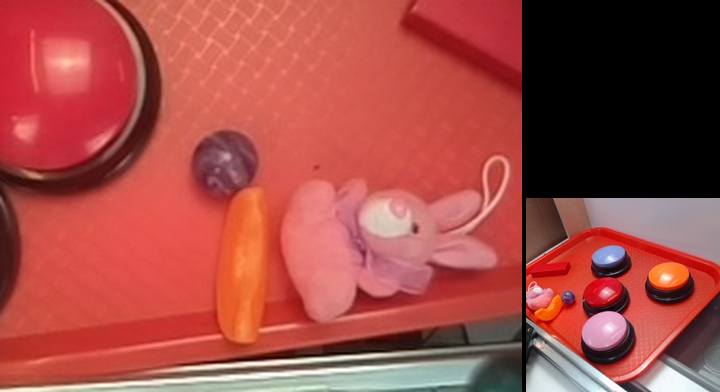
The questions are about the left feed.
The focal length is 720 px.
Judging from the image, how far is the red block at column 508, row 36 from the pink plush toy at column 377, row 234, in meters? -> ~0.101 m
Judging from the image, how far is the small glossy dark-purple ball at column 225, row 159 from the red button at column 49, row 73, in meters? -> ~0.073 m
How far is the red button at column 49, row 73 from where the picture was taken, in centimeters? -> ~26.3 cm
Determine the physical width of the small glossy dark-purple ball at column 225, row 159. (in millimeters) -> ~25 mm
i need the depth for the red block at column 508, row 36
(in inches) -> ~11.4 in
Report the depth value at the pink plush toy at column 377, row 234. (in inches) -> ~10.7 in
